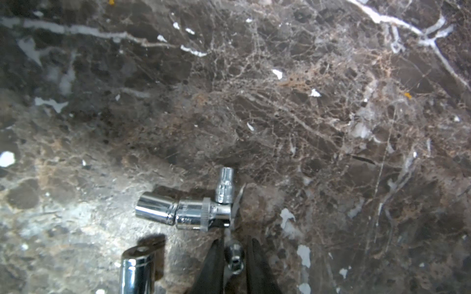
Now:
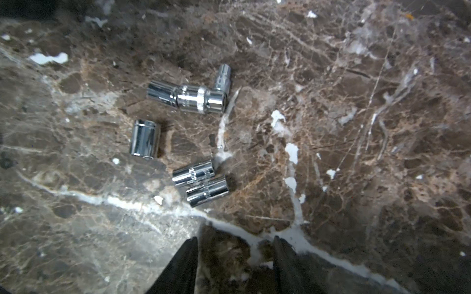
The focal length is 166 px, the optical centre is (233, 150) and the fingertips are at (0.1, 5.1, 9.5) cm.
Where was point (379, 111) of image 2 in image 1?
[384, 199]
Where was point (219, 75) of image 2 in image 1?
[222, 180]
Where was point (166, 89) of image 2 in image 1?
[160, 205]
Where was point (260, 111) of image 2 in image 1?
[268, 211]
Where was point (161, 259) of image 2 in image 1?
out of view
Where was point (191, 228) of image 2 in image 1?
out of view
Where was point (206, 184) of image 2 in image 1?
out of view
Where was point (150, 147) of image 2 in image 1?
[147, 285]
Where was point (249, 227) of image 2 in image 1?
out of view
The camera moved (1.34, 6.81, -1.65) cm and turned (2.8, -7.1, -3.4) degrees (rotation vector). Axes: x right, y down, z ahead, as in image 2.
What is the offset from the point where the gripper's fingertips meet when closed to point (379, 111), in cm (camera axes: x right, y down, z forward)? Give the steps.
Match in image 1: (384, 199)
Lens distortion: small
With the camera's turn undone = (384, 199) rotated by (-2.8, 7.1, 3.4) degrees = (426, 226)
Disparity in y = 226 - 111 = 115 px
Pixels from centre = 226 - 150 = 76 px
Depth = (focal length * move down - pixels from centre * move ahead) / disparity = (166 * 6.81 - 76 * (-1.65)) / 115 = (1130.46 - (-125.4)) / 115 = 1255.86 / 115 = 10.9 cm
Right of the camera = (x - centre x) * depth / focal length = (379 - 233) * 10.9 / 166 = 9.6 cm
Down from the camera = (y - centre y) * depth / focal length = (111 - 150) * 10.9 / 166 = -2.6 cm
Offset = (right, down, depth) - fingertips = (9.6, -2.6, 10.9) - (0.1, 5.1, 9.5) = (9.5, -7.7, 1.4) cm
Is that point where the fingertips would close? no
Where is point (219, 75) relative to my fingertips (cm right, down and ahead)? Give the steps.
Match in image 1: (222, 180)
Lens distortion: small
With the camera's turn undone = (222, 180) rotated by (-2.8, 7.1, 3.4) degrees = (241, 188)
Disparity in y = 188 - 75 = 113 px
Pixels from centre = 188 - 150 = 38 px
Depth = (focal length * move down - pixels from centre * move ahead) / disparity = (166 * 6.81 - 38 * (-1.65)) / 113 = (1130.46 - (-62.7)) / 113 = 1193.16 / 113 = 10.6 cm
Right of the camera: about -0.9 cm
Down from the camera: about -4.5 cm
Offset = (right, down, depth) - fingertips = (-0.9, -4.5, 10.6) - (0.1, 5.1, 9.5) = (-1.0, -9.6, 1.1) cm
Is that point where the fingertips would close? no
